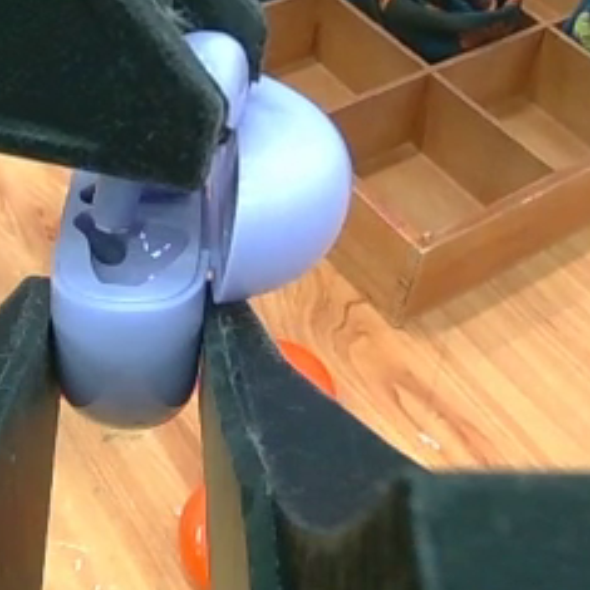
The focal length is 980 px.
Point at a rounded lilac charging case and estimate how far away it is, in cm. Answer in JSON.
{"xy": [144, 257], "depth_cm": 12.2}
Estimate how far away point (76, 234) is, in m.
0.129
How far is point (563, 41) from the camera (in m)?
0.501
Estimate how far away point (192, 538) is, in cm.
32.5
